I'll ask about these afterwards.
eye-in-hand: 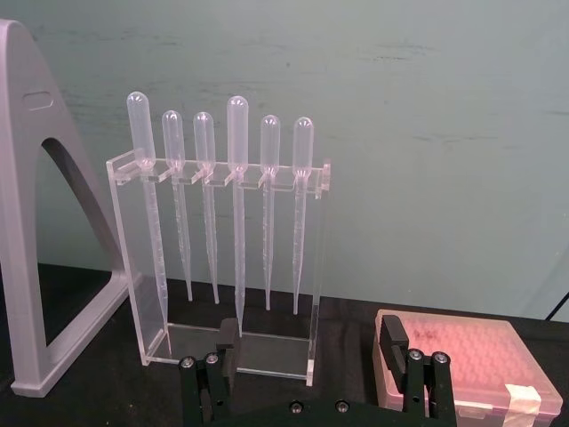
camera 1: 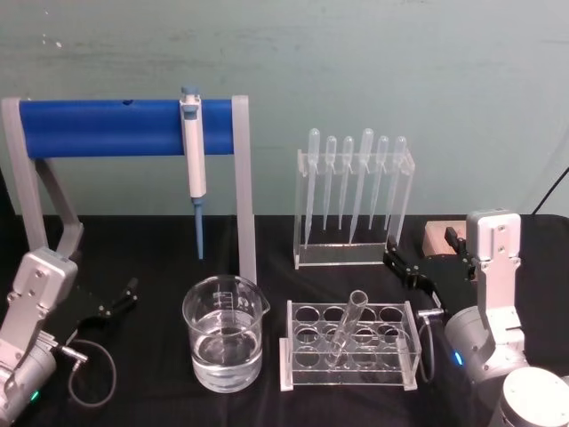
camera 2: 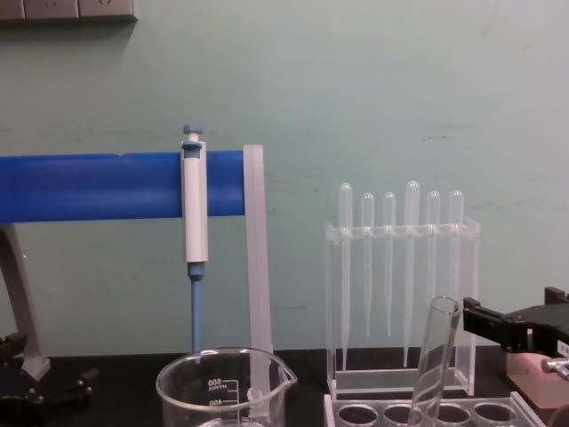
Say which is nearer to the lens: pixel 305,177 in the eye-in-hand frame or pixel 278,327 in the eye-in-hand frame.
The closer one is pixel 305,177 in the eye-in-hand frame.
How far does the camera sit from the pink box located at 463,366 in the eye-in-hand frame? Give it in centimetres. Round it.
Maybe 26 cm.
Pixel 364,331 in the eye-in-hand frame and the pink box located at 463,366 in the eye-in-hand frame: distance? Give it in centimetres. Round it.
Around 11 cm.
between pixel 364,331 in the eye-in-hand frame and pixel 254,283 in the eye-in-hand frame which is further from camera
My answer is pixel 254,283 in the eye-in-hand frame.
